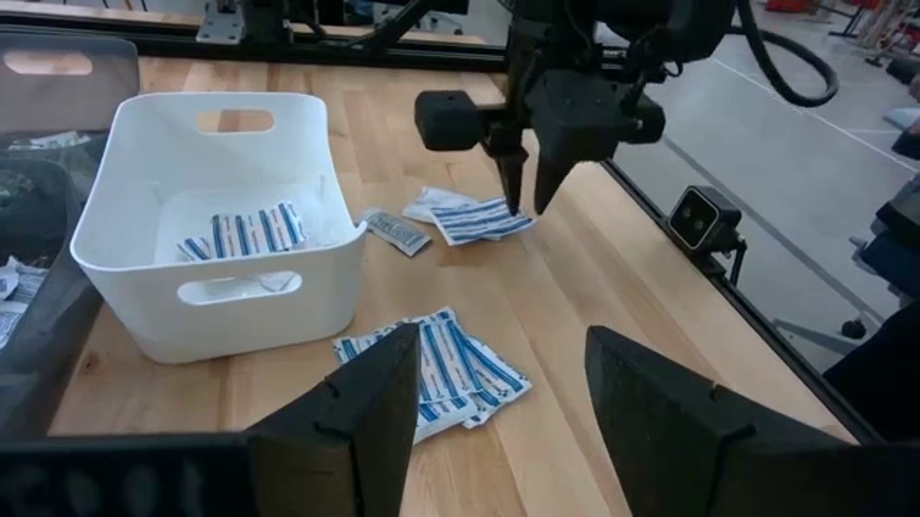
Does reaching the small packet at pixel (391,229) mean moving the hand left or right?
Left.
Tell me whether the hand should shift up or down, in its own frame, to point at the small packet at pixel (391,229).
Down.
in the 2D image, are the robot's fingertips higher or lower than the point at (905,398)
Higher.
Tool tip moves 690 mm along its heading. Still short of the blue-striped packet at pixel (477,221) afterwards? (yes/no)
No.
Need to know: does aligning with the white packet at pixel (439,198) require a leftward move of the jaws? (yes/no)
Yes.
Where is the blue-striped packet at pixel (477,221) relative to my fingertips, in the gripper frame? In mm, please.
1 mm right, 50 mm down, 300 mm forward.
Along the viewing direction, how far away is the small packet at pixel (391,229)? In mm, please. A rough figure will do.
385 mm.
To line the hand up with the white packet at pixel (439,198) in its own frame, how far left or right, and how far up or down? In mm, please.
34 mm left, 36 mm down.
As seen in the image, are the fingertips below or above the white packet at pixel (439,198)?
Below.
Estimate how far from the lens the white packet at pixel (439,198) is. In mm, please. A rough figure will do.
432 mm.
